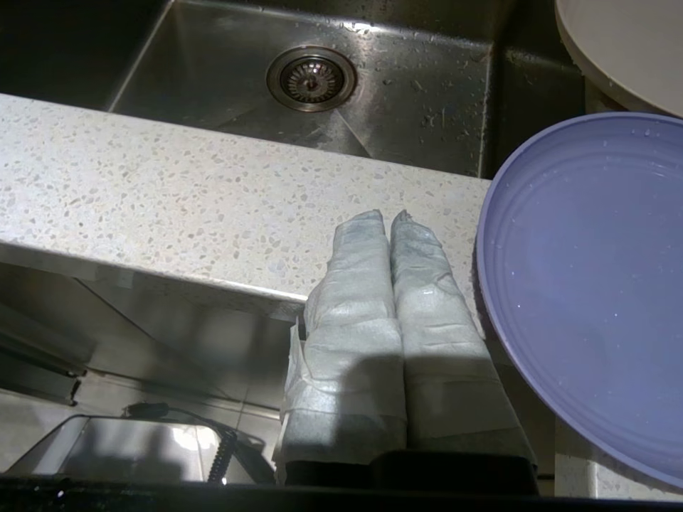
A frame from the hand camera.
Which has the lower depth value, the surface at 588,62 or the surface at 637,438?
The surface at 637,438
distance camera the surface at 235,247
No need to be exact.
~10 in
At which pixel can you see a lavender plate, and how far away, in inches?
637,299, 9 in
